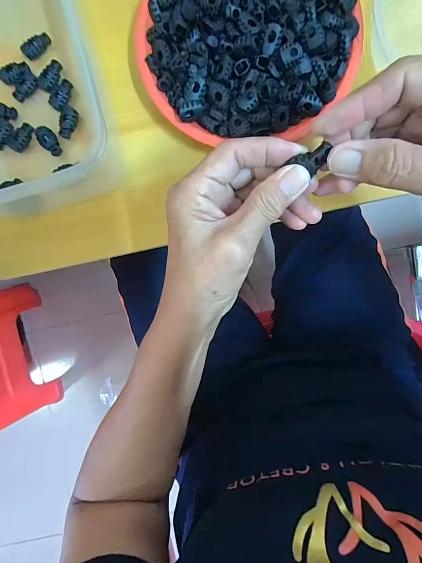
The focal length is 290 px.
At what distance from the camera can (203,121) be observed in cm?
25.6

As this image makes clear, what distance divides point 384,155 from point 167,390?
0.212m

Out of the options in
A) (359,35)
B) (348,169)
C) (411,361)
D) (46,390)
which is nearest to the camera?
(348,169)

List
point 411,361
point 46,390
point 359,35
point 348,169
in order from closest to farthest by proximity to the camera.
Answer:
point 348,169, point 359,35, point 411,361, point 46,390

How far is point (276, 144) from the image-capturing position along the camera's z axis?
168mm

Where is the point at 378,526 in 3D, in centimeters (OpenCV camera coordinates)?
(10.5, 15.3, 18.4)

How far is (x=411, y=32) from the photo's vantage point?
0.263 meters

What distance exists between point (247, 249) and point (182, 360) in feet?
0.329

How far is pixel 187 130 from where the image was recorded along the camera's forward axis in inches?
10.15

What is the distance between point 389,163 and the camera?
0.143m

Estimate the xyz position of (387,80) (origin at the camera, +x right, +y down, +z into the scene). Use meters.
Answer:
(0.087, -0.099, 0.138)

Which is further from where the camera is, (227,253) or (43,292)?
(43,292)

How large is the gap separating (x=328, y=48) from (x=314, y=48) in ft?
0.052

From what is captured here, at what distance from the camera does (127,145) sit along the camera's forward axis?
0.281 metres

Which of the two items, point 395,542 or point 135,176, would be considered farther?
point 135,176

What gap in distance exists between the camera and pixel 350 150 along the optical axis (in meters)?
0.153

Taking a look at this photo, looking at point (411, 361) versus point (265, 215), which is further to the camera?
point (411, 361)

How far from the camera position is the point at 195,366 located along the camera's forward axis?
0.234m

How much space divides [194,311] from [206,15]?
24.8 cm

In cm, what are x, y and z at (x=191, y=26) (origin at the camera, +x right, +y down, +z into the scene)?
(-1.6, -21.8, 24.1)

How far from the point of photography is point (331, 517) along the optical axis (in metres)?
0.192

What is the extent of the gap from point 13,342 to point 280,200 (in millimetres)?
798

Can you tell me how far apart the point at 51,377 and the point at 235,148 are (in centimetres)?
92.6
